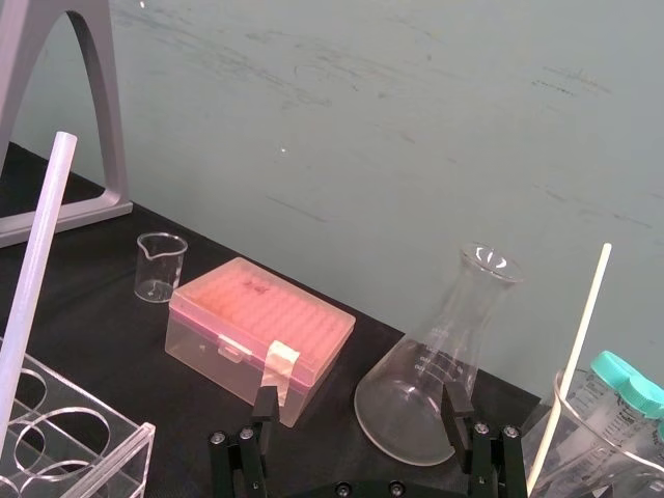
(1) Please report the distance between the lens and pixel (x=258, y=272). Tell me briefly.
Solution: Maybe 33.8 centimeters.
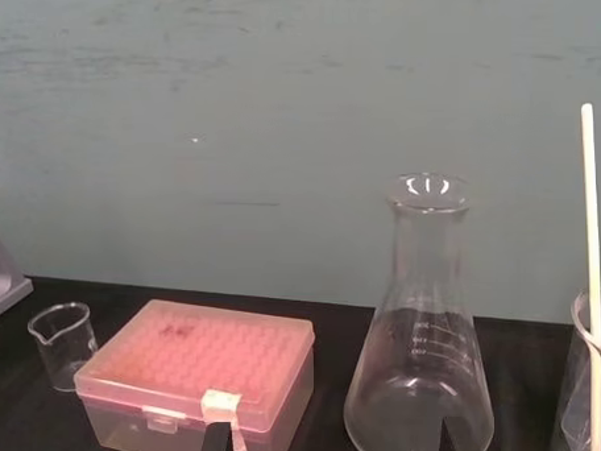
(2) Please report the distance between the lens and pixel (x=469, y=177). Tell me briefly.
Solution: Maybe 61.1 centimeters.
